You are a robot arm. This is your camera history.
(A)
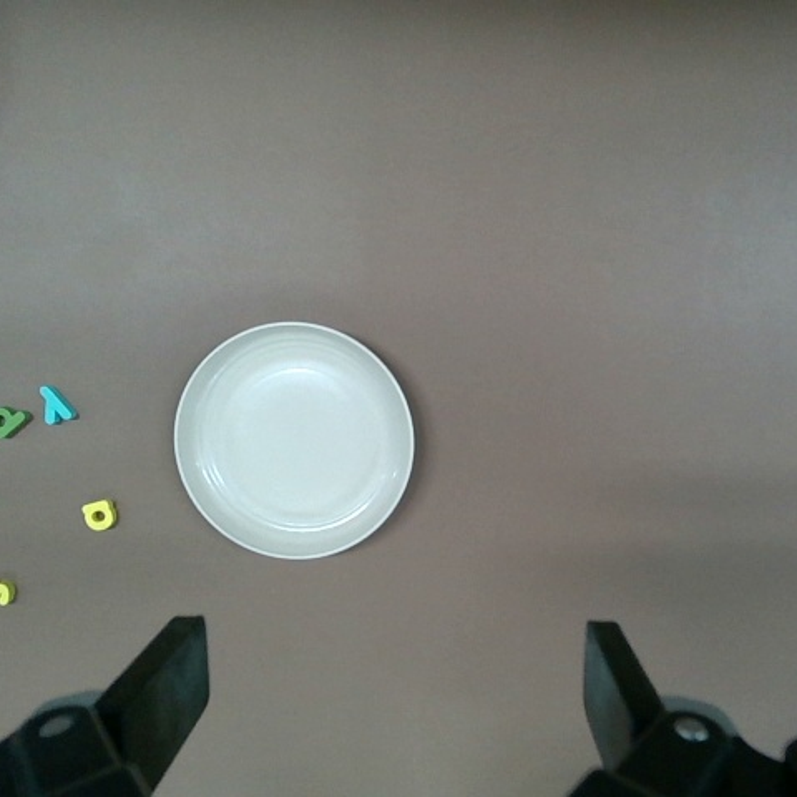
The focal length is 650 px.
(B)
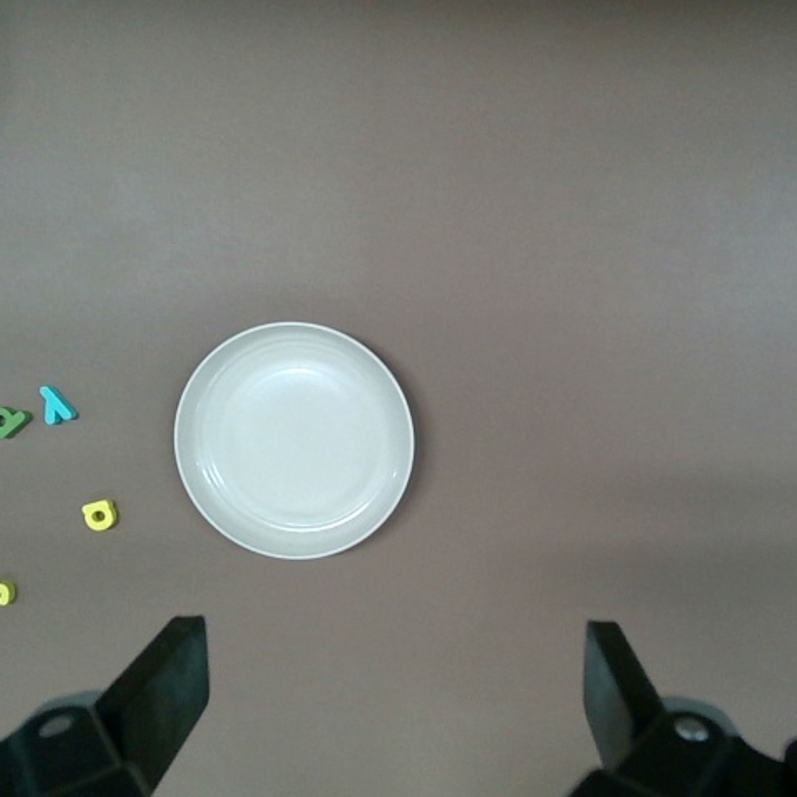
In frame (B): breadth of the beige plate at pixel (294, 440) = 7.8 in
